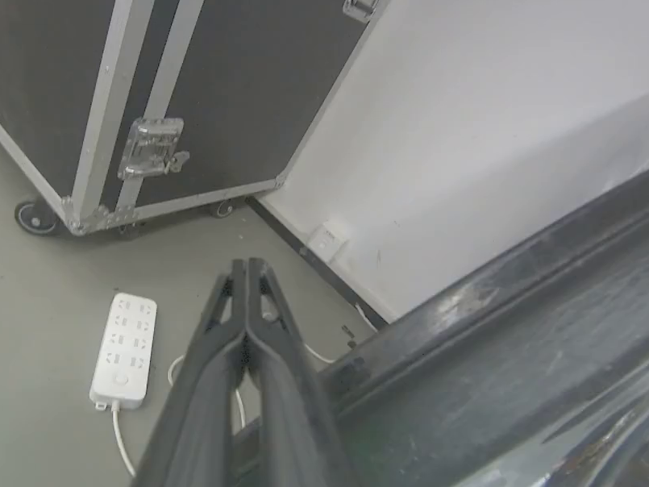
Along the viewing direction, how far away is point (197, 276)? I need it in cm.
about 99.9cm

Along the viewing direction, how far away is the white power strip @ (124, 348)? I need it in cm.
about 70.8cm

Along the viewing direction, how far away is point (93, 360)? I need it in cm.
about 68.2cm

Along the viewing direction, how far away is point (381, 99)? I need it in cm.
about 116.4cm

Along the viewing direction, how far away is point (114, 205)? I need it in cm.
about 77.2cm

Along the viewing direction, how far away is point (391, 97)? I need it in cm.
about 115.2cm

